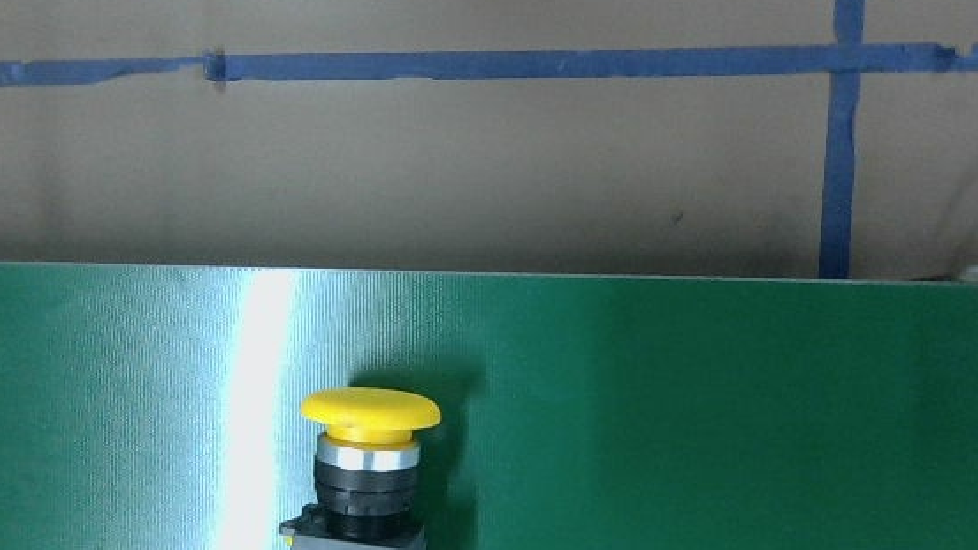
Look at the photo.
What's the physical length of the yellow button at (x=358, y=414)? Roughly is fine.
approximately 37 mm

